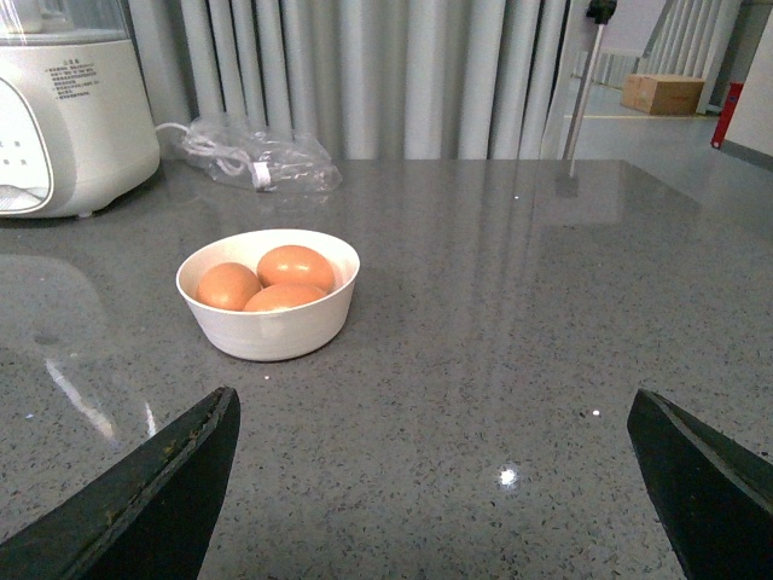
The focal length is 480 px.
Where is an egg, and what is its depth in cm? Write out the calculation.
Pixel: (298, 265)
Opposite edges: (258, 263), (332, 271)
Size in pixels = sqrt((332 - 258)^2 + (271 - 263)^2) = 74 px
Real size ≈ 5.5 cm
Distance = focal length * real size / size in pixels = 480 * 5.5 / 74 = 35.7 cm
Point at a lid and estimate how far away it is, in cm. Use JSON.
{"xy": [30, 23], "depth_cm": 44.3}
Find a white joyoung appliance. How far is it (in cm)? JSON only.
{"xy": [79, 144], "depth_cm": 47.1}
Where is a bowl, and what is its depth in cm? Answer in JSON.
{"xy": [280, 335], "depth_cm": 29.0}
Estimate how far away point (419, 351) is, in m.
0.325
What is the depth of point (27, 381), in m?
0.296
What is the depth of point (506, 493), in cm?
22.9
